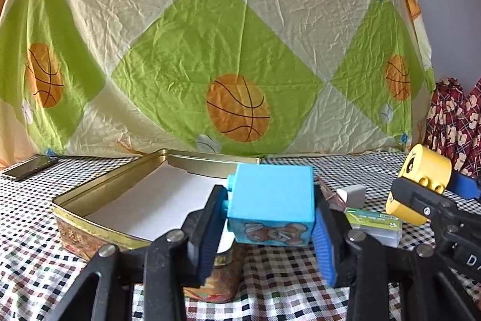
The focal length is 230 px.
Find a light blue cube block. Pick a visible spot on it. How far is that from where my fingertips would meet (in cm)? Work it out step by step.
Where the fingertips would meet: at (265, 192), depth ≈ 13.1 cm
Light blue cube block: at (271, 199), depth ≈ 10.0 cm
Ahead = object depth - fingertip depth = 10.0 - 13.1 = -3.1 cm
Right of the fingertips ≈ 0.3 cm
Down from the fingertips ≈ -0.5 cm
Distance = sqrt(ahead^2 + right^2 + down^2) = sqrt((-3.1)^2 + 0.3^2 + (-0.5)^2) = 3.2 cm
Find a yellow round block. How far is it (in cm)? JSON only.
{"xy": [426, 169], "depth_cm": 14.1}
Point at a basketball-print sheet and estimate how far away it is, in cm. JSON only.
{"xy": [204, 30], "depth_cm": 48.8}
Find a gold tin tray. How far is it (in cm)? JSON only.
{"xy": [81, 238], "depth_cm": 14.4}
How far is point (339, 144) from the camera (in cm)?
65.0
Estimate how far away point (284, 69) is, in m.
0.565
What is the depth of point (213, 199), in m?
0.101
